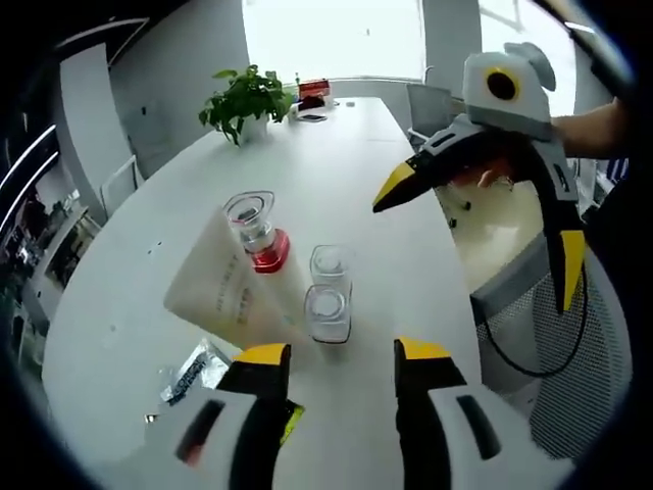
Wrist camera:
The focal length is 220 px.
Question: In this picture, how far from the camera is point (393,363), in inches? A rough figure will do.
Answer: I'd estimate 8 in.

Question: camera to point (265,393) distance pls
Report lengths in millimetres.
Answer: About 63 mm from the camera.

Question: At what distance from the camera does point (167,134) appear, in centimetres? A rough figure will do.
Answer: Maybe 203 cm.

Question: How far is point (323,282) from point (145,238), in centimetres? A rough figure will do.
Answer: Best guess: 55 cm.

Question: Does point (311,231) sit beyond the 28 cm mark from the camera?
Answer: yes

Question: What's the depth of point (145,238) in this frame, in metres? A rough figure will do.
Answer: Depth: 0.41 m.

